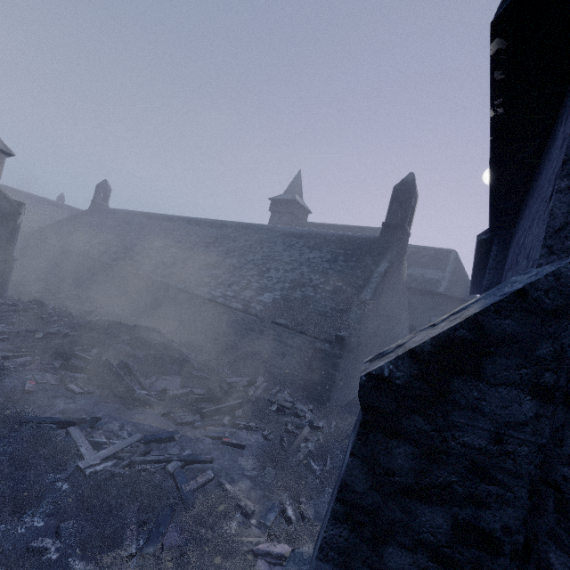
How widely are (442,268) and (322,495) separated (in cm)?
2362

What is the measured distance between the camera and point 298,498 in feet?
20.2

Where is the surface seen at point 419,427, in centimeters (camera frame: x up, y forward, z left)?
(-97, 194, -92)

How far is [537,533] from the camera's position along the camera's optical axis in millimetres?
1770

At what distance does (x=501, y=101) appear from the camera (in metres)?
3.24

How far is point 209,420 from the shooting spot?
8.46 m

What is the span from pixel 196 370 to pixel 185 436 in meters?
3.89

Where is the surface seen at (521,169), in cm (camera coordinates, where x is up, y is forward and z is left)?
(185, 456, -379)

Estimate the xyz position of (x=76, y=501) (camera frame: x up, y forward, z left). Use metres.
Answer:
(-3.59, 4.71, 3.46)

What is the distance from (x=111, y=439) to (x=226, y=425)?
117 inches

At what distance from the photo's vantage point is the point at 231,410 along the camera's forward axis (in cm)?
901

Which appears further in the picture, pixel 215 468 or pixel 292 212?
pixel 292 212

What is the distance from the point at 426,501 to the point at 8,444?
7221 millimetres

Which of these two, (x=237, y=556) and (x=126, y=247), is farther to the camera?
(x=126, y=247)

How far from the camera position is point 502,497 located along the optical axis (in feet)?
5.89

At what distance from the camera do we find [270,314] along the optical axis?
13367 millimetres

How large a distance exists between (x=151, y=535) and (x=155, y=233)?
1054 inches

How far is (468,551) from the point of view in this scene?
71.4 inches

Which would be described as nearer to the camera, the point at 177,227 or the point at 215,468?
the point at 215,468

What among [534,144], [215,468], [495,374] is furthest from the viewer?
[215,468]

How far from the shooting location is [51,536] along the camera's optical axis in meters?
4.09

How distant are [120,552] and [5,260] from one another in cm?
1714

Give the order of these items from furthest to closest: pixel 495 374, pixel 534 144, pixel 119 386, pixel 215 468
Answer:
pixel 119 386 → pixel 215 468 → pixel 534 144 → pixel 495 374
